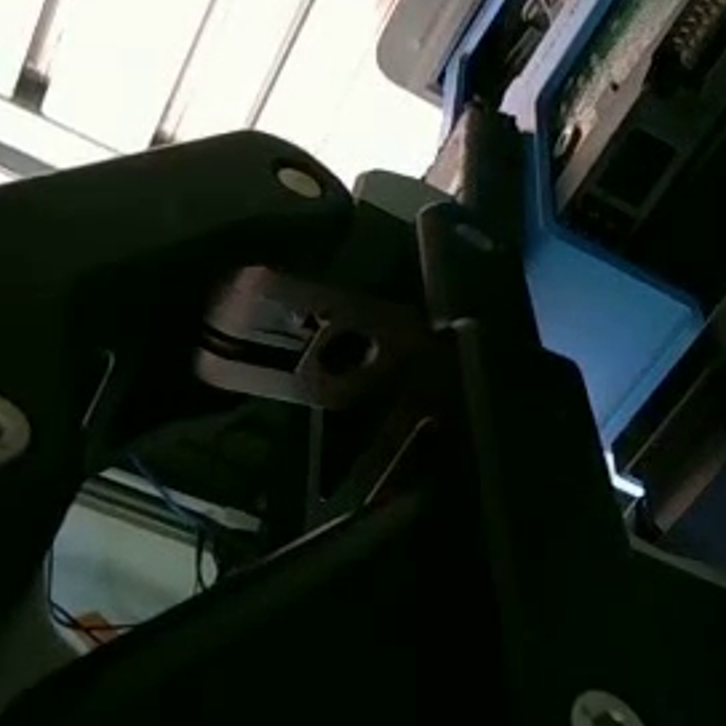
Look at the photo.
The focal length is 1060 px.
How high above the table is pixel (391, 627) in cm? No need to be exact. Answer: 24 centimetres
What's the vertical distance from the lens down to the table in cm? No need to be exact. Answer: 29 centimetres
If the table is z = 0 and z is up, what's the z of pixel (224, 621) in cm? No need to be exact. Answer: 24 centimetres
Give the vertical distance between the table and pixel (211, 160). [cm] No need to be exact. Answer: 19 centimetres
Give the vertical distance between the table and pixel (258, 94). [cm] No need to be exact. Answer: 0 centimetres
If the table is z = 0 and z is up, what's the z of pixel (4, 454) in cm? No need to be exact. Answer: 23 centimetres
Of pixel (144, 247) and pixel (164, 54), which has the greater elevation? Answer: pixel (144, 247)
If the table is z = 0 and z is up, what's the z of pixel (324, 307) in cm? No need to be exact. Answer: 20 centimetres
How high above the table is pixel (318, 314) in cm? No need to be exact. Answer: 20 centimetres
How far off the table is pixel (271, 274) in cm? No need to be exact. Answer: 20 centimetres
